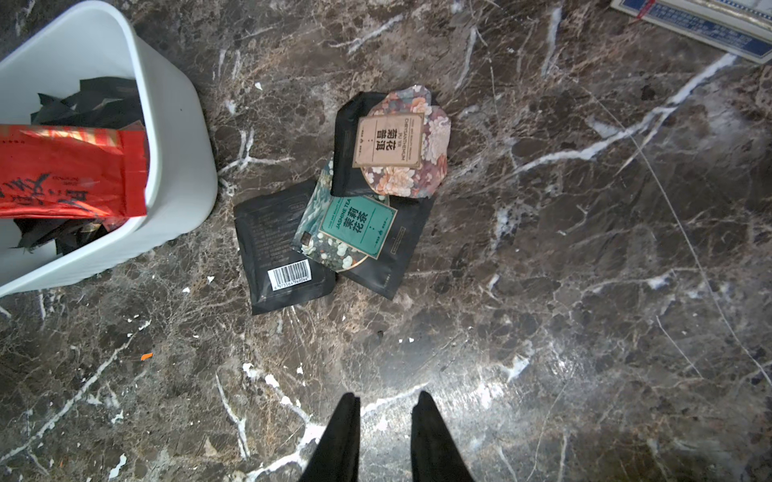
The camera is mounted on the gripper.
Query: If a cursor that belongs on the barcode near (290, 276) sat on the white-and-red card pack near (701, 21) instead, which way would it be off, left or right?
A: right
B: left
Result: A: right
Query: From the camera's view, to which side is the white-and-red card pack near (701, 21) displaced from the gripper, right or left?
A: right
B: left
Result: A: right
